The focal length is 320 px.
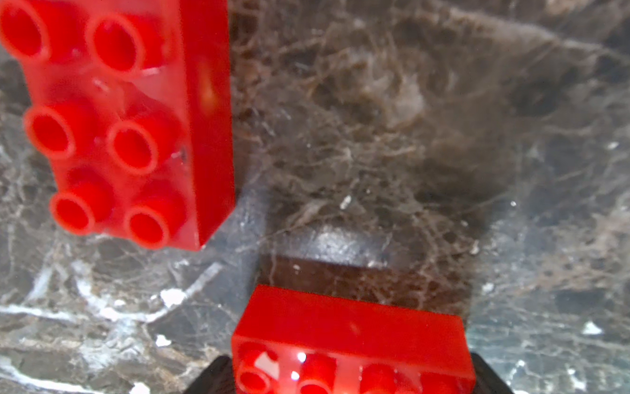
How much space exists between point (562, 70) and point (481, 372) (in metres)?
0.071

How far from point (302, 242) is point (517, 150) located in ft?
0.195

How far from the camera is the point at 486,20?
0.059 m

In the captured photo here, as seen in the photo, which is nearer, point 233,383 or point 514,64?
point 514,64

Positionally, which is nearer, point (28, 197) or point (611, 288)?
point (611, 288)

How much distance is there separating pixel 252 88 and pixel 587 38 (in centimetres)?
7.1

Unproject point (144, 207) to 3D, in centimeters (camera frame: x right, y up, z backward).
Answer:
(-3.3, -0.2, -6.6)

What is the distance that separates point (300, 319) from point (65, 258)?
0.270ft

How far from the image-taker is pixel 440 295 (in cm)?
9.0

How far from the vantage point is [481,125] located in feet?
0.222

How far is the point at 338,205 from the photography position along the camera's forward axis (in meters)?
0.084

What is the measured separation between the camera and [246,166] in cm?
8.5

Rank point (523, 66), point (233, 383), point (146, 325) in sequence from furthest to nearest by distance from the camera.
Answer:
point (146, 325), point (233, 383), point (523, 66)

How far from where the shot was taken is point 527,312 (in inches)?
3.41

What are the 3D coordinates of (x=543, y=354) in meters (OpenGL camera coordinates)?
(0.071, -0.046, -0.092)

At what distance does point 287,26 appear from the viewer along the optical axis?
68 millimetres

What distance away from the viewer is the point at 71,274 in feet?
0.384

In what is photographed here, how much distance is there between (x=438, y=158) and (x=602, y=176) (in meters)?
0.038

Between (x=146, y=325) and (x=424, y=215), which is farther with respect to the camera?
(x=146, y=325)

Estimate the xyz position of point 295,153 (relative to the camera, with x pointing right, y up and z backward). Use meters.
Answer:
(-0.004, 0.010, -0.080)

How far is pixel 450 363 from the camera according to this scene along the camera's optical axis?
79 mm

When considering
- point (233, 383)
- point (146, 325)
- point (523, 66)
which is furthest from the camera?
point (146, 325)

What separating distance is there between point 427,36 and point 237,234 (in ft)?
0.228
